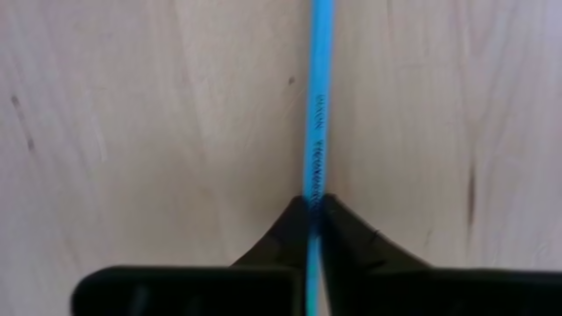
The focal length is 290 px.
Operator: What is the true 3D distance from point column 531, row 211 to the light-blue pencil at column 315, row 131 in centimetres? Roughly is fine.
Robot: 8 centimeters.
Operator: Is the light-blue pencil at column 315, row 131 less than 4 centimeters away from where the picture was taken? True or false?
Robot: False.
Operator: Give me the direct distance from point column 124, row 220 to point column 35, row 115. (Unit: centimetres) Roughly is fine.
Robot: 5 centimeters.
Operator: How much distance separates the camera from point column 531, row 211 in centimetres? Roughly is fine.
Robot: 10 centimeters.
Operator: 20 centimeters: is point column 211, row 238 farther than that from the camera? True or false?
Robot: False.
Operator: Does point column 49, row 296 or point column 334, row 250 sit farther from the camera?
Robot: Point column 49, row 296.
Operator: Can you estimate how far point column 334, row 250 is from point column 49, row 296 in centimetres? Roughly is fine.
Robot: 11 centimeters.
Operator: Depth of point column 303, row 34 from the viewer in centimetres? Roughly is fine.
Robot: 9 centimeters.
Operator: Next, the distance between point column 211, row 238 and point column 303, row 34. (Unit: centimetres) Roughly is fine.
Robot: 8 centimeters.
